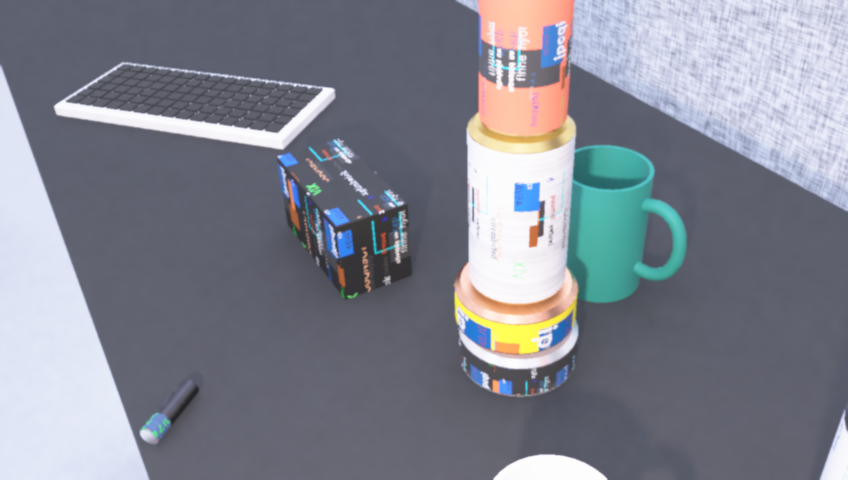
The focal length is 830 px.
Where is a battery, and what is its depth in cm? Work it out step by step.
Pixel: (169, 411)
Endpoints: (145, 440), (192, 382)
Span in pixels = sqrt((192 - 145)^2 + (440 - 382)^2) = 75 px
Actual span ≈ 5.1 cm
Depth = focal length * actual span / span in pixels = 830 * 5.1 / 75 = 56.4 cm
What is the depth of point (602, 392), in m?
0.585
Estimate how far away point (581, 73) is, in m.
1.021
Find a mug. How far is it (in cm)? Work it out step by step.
Pixel: (615, 223)
Endpoints: (623, 298), (633, 151)
Span in pixels = sqrt((633 - 623)^2 + (298 - 151)^2) = 147 px
Actual span ≈ 11.6 cm
Depth = focal length * actual span / span in pixels = 830 * 11.6 / 147 = 65.5 cm
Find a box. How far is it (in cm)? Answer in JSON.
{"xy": [346, 217], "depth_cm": 64.8}
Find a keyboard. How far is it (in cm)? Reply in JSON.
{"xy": [199, 104], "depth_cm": 95.4}
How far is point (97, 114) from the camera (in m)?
0.959
